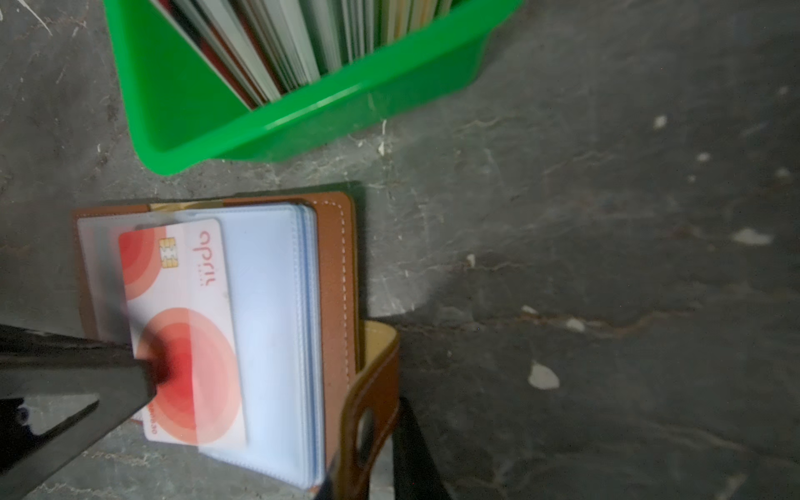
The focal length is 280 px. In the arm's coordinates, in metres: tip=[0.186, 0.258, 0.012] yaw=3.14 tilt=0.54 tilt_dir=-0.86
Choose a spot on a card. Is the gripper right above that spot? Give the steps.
Card: pixel (173, 257)
Spot straight below the gripper: (379, 411)
Gap right in the picture ≈ -0.085 m
Gap up in the picture ≈ 0.047 m
Picture right, in the arm's axes = (cos(yaw), sin(yaw)) = (cos(3.14), sin(3.14)) = (-1.000, 0.002)
Picture up, in the arm's axes = (-sin(yaw), cos(yaw)) = (-0.002, -1.000)
Move = gap right · picture right + gap up · picture up = -0.085 · (-1.000, 0.002) + 0.047 · (-0.002, -1.000) = (0.085, -0.047) m
Target = tip + move = (0.186, 0.258) + (0.085, -0.047) = (0.271, 0.211) m
Distance to move = √(0.085² + (-0.047)²) = 0.097 m
Lined up (within 0.02 m)? 0.097 ≥ 0.02, so no
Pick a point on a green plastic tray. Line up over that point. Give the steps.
Green plastic tray: pixel (190, 122)
Spot straight below the gripper: (379, 411)
Gap right in the picture ≈ -0.045 m
Gap up in the picture ≈ 0.085 m
Picture right, in the arm's axes = (cos(yaw), sin(yaw)) = (cos(3.14), sin(3.14)) = (-1.000, 0.002)
Picture up, in the arm's axes = (-sin(yaw), cos(yaw)) = (-0.002, -1.000)
Move = gap right · picture right + gap up · picture up = -0.045 · (-1.000, 0.002) + 0.085 · (-0.002, -1.000) = (0.045, -0.085) m
Target = tip + move = (0.186, 0.258) + (0.045, -0.085) = (0.231, 0.173) m
Distance to move = √(0.045² + (-0.085)²) = 0.096 m
Lined up to begin with (within 0.02 m)? 0.096 ≥ 0.02, so no
